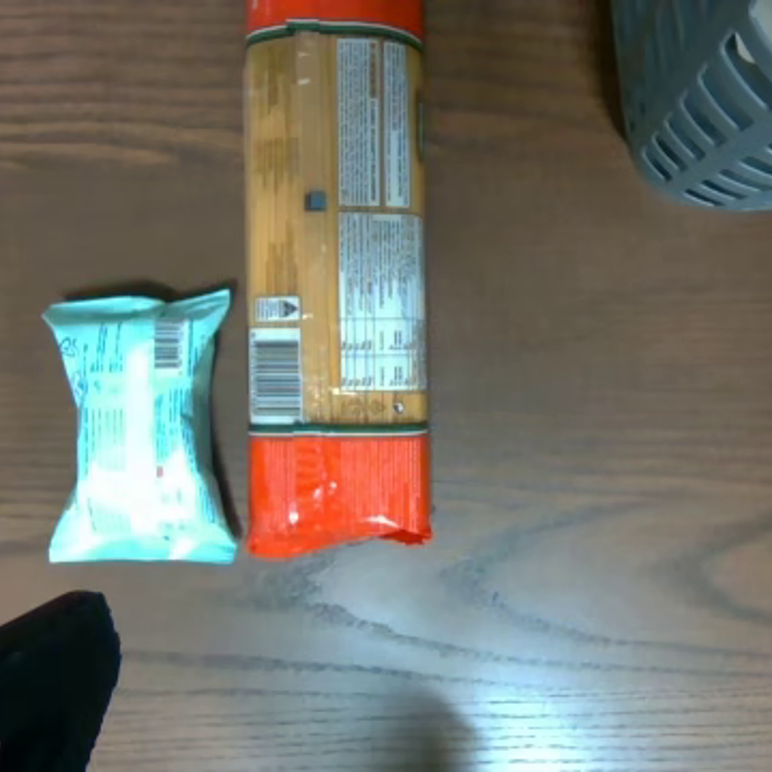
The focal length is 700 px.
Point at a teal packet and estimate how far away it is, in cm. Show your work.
Position in the image: (136, 342)
Edge pixels: (137, 298), (141, 560)
Span in the image = sqrt((141 - 137)^2 + (560 - 298)^2) = 262 px
Physical span: about 12.2 cm
Depth = focal length * physical span / span in the image = 700 * 12.2 / 262 = 32.6 cm
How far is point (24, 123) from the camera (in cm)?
34.1
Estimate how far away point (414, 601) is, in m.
0.352
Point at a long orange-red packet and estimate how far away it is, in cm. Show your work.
Position in the image: (333, 71)
Edge pixels: (250, 278), (424, 277)
Span in the image = sqrt((424 - 250)^2 + (278 - 277)^2) = 174 px
Physical span: about 8.0 cm
Depth = focal length * physical span / span in the image = 700 * 8.0 / 174 = 32.2 cm
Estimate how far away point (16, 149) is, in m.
0.341
